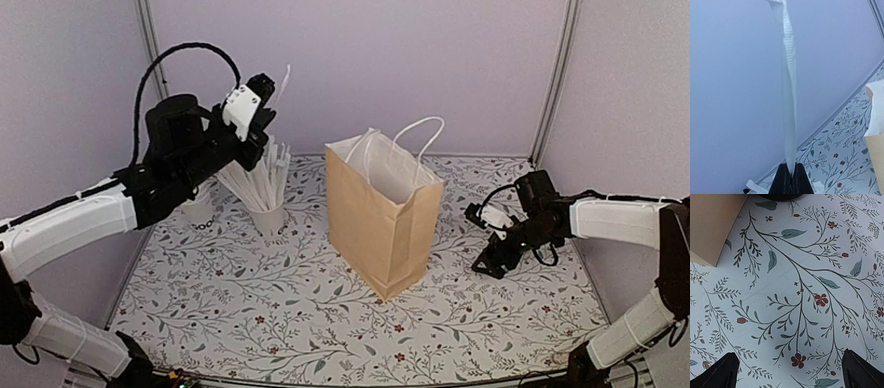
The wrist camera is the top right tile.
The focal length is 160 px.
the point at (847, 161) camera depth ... 17.3 in
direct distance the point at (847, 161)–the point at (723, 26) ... 21.8 in
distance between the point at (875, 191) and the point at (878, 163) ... 7.6 in
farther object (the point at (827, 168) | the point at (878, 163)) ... the point at (827, 168)
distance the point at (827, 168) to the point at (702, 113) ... 16.7 in
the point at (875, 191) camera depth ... 12.5 in
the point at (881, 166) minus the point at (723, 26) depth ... -8.3 in
